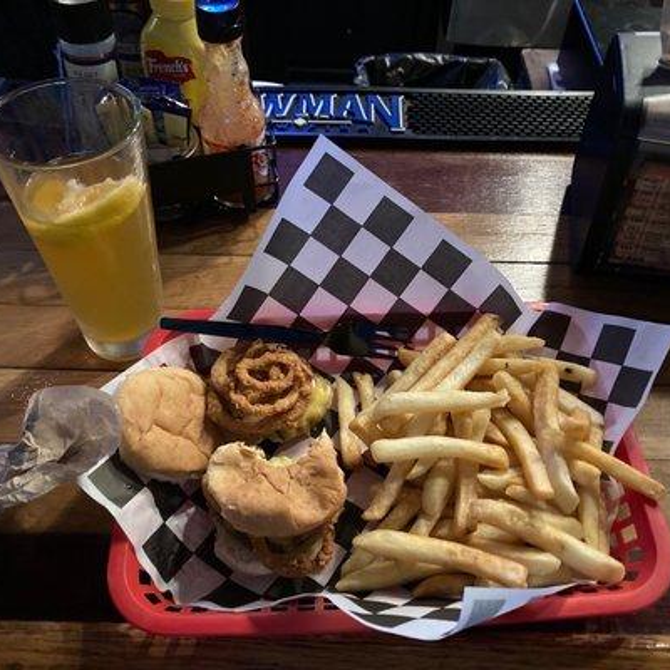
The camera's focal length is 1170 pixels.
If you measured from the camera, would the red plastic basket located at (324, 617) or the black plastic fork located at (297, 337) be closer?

The red plastic basket

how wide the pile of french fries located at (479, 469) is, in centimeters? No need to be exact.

Roughly 16 centimeters

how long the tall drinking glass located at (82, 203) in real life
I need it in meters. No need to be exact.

Roughly 0.15 meters

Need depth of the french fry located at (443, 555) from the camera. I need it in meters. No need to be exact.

Roughly 0.53 meters

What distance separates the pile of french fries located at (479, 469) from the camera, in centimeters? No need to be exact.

Roughly 57 centimeters

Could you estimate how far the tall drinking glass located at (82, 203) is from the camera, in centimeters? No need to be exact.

Roughly 57 centimeters

